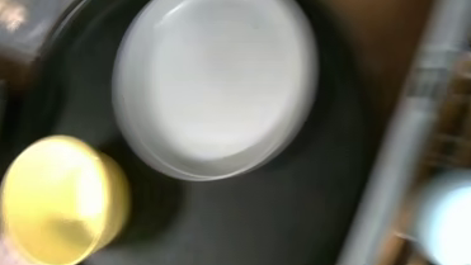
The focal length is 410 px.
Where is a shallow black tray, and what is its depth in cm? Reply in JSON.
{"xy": [229, 242], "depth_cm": 37.7}
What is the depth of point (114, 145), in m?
0.42
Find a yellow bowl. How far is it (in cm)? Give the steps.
Pixel: (62, 206)
Opposite edges: (11, 164), (110, 242)
Size in the image = sqrt((110 - 11)**2 + (242 - 164)**2) = 126 px
Real size ~ 12.2 cm
Distance from the camera = focal length * real size / size in the image = 410 * 12.2 / 126 = 39.7 cm
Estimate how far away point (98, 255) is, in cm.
41.5
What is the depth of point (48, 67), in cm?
43.1
